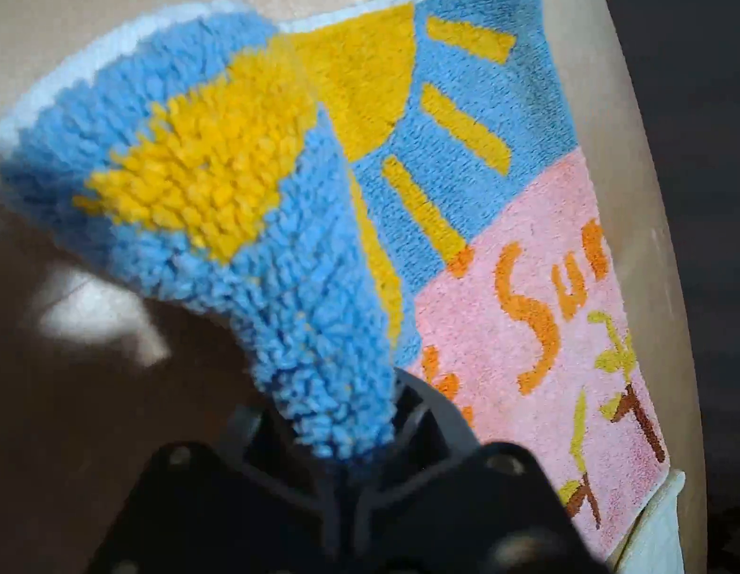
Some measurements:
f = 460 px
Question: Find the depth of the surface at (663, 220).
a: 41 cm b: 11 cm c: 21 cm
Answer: a

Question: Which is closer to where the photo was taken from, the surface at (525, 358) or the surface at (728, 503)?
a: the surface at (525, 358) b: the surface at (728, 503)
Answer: a

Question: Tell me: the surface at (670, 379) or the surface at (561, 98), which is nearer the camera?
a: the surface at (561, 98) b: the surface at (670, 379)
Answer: a

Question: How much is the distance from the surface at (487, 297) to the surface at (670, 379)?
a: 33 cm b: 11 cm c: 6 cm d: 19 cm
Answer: a

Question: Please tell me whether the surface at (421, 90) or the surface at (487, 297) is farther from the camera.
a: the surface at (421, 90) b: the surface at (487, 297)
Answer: b

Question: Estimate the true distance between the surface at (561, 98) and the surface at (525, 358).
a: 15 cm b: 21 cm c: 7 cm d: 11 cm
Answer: a

